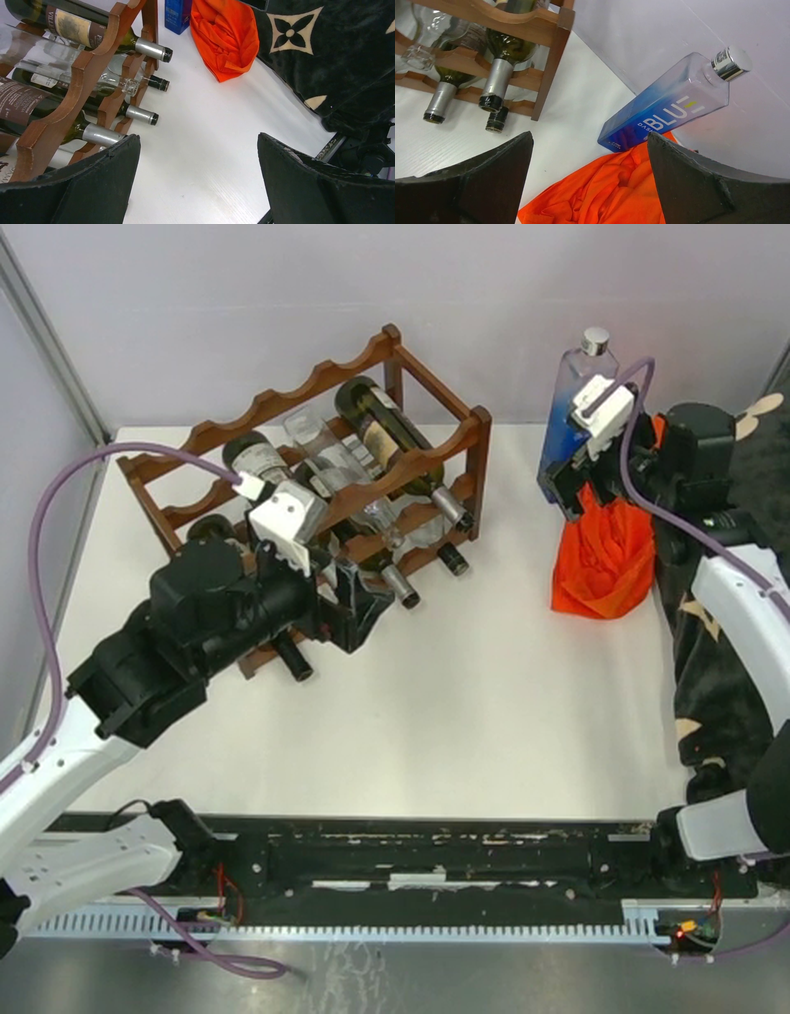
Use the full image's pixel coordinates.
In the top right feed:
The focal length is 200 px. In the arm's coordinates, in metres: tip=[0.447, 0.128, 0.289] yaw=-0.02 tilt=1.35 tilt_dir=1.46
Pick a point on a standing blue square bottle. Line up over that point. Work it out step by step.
Standing blue square bottle: pixel (665, 114)
Where the gripper would land: (535, 179)
Gap right in the picture: about 0.143 m
Gap up in the picture: about 0.071 m
Picture right, in the arm's axes = (cos(yaw), sin(yaw)) = (cos(-0.02), sin(-0.02)) = (1.000, -0.020)
Picture up, in the arm's axes = (-sin(yaw), cos(yaw)) = (0.020, 1.000)
Move = gap right * picture right + gap up * picture up = 0.143 * (1.000, -0.020) + 0.071 * (0.020, 1.000) = (0.144, 0.068) m
New position = tip + move = (0.447, 0.128) + (0.144, 0.068) = (0.591, 0.196) m
Distance to move = sqrt(0.144^2 + 0.068^2) = 0.159 m
Lined up to begin with (within 0.02 m)? 0.159 >= 0.02, so no
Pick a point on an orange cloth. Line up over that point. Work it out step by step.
Orange cloth: pixel (605, 186)
Where the gripper would land: (535, 179)
Gap right in the picture: about 0.117 m
Gap up in the picture: about -0.014 m
Picture right, in the arm's axes = (cos(yaw), sin(yaw)) = (cos(-0.02), sin(-0.02)) = (1.000, -0.020)
Picture up, in the arm's axes = (-sin(yaw), cos(yaw)) = (0.020, 1.000)
Move = gap right * picture right + gap up * picture up = 0.117 * (1.000, -0.020) + (-0.014) * (0.020, 1.000) = (0.117, -0.016) m
New position = tip + move = (0.447, 0.128) + (0.117, -0.016) = (0.564, 0.112) m
Distance to move = sqrt(0.117^2 + (-0.016)^2) = 0.118 m
Lined up to begin with (within 0.02 m)? 0.118 >= 0.02, so no
